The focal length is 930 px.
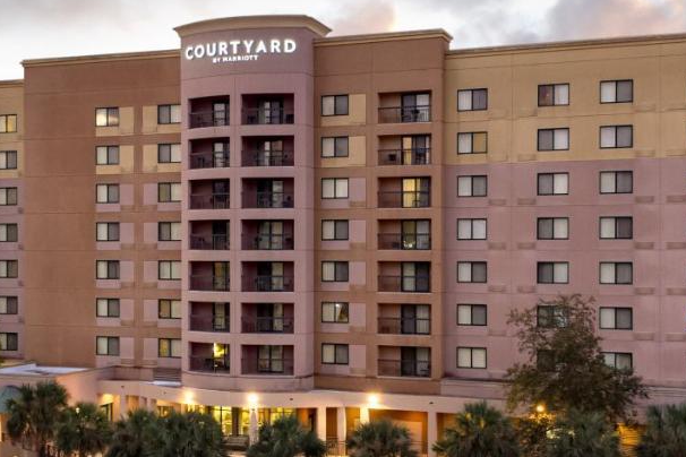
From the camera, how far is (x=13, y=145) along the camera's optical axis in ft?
200

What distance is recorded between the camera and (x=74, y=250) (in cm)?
5829

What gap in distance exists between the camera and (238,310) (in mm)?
52116

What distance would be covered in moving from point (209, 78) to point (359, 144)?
30.6ft

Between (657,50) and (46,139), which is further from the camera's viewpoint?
(46,139)

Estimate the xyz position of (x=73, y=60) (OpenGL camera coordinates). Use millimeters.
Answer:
(-16691, 10344, -57782)

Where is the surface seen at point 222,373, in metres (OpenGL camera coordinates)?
(-6.89, -8.31, -52.48)

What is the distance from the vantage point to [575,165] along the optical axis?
50.0 metres

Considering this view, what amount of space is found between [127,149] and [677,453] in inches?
1432

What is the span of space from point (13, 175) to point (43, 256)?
6106mm

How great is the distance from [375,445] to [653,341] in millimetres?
18712

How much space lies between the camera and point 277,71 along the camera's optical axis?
52642 millimetres

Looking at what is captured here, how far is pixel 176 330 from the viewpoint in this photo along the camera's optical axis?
2220 inches

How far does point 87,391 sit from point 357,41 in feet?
85.0

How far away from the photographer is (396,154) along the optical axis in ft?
172

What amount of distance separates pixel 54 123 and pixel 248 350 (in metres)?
19.5

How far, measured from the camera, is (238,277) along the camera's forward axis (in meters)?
52.3

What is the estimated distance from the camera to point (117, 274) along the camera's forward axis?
2269 inches

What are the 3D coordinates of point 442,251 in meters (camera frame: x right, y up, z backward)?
(5.48, -1.31, -51.77)
